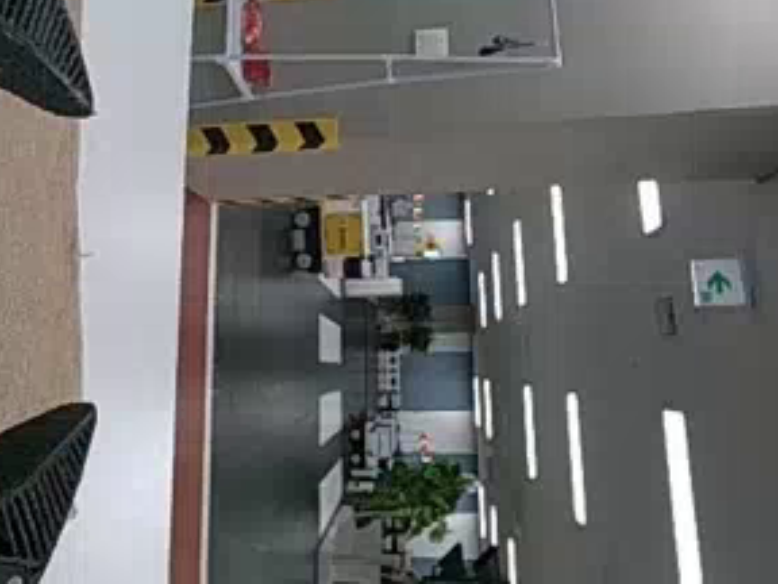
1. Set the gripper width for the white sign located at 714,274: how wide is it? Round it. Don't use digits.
twenty-three centimetres
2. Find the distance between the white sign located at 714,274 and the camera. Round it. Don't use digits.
two hundred eighty-one centimetres
